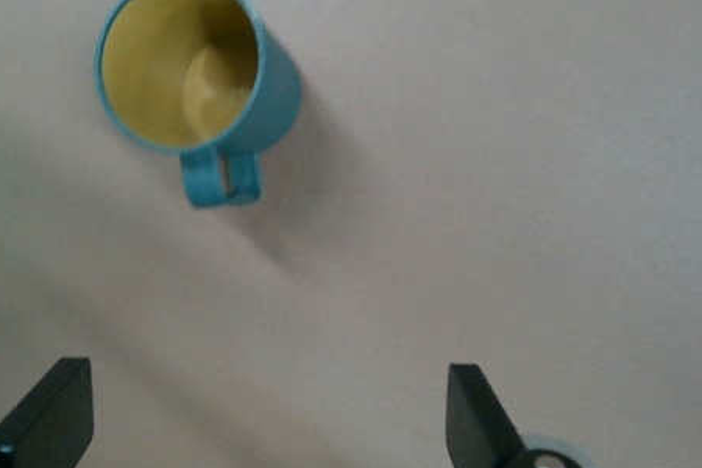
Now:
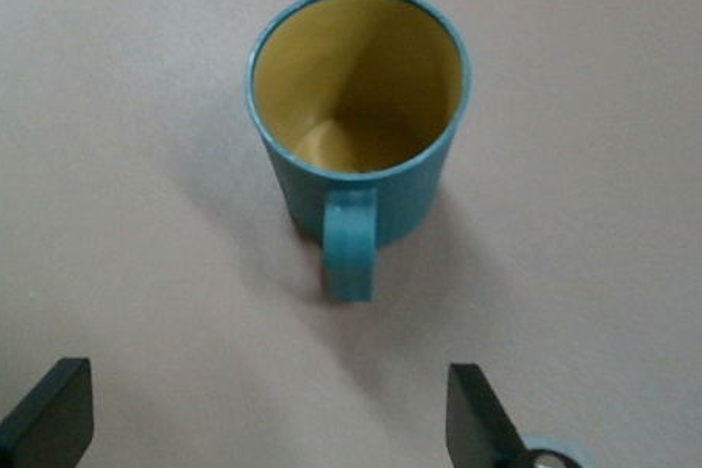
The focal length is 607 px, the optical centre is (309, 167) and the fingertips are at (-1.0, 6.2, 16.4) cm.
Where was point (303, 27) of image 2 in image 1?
[131, 18]
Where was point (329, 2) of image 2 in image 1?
out of view
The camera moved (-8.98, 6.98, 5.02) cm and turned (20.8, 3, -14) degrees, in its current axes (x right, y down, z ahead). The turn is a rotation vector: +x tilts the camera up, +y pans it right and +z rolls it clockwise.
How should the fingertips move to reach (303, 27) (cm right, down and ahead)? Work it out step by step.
Same point in image 1: (131, 18)
Lens distortion: small
Without the rotation = (131, 18) rotated by (-20.8, -3, 14) degrees = (117, 197)
Shift in x = 117 − 303 = -186 px
Pixels from centre = 117 − 309 = -192 px
Depth = (focal length × move right − pixels from centre × move ahead) ÷ shift = (607 × (-8.98) − (-192) × 5.02) ÷ (-186) = (-5450.86 − (-963.84)) ÷ (-186) = -4487.02 ÷ (-186) = 24.1 cm
Right of the camera = (x − centre x) × depth ÷ focal length = (303 − 309) × 24.1 ÷ 607 = -0.2 cm
Down from the camera = (y − centre y) × depth ÷ focal length = (27 − 167) × 24.1 ÷ 607 = -5.6 cm
From the fingertips = (right, down, depth) − fingertips = (-0.2, -5.6, 24.1) − (-1.0, 6.2, 16.4) = (0.8, -11.8, 7.7) cm
If I closed now, would that point be between the fingertips? no
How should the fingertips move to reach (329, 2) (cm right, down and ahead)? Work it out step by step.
Same point in image 1: out of view, so can't triangulate
Estimated depth ≈ 23.8 cm
Right of the camera = (x − centre x) × depth ÷ focal length = (329 − 309) × 23.8 ÷ 607 = 0.8 cm
Down from the camera = (y − centre y) × depth ÷ focal length = (2 − 167) × 23.8 ÷ 607 = -6.5 cm
From the fingertips = (right, down, depth) − fingertips = (0.8, -6.5, 23.8) − (-1.0, 6.2, 16.4) = (1.8, -12.7, 7.4) cm
If I closed now, would that point be between the fingertips? no
